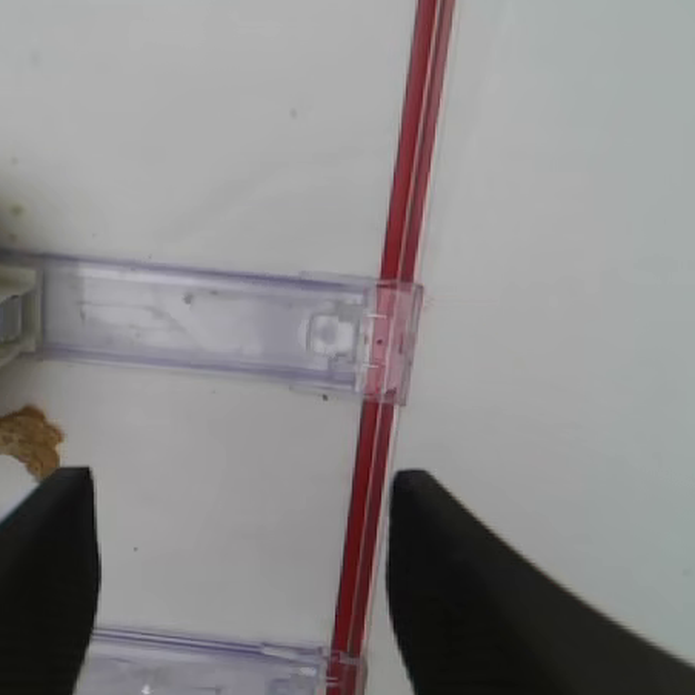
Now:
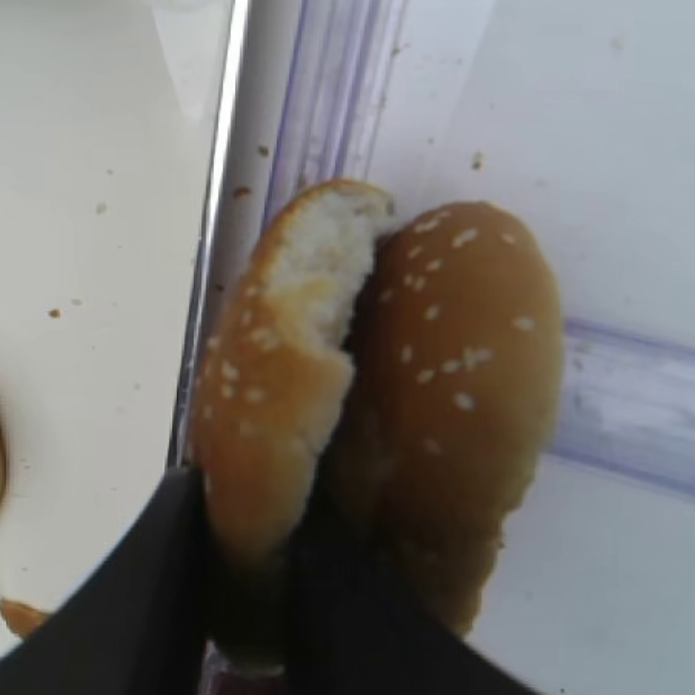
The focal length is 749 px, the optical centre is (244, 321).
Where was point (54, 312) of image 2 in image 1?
out of view
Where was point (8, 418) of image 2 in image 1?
out of view
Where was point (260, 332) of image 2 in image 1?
out of view
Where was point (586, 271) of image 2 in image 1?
[60, 217]
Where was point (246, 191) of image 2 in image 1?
out of view
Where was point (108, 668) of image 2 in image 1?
on the gripper
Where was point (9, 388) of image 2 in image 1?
out of view
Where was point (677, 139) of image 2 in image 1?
[88, 118]
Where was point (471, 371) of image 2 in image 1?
out of view
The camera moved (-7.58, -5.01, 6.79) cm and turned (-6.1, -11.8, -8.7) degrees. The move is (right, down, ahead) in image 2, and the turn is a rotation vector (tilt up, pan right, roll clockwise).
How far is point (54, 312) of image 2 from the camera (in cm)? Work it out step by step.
Same point in image 1: out of view, so can't triangulate
Estimated depth ≈ 20.9 cm
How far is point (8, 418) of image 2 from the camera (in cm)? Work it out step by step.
Same point in image 1: out of view, so can't triangulate
Estimated depth ≈ 22.5 cm
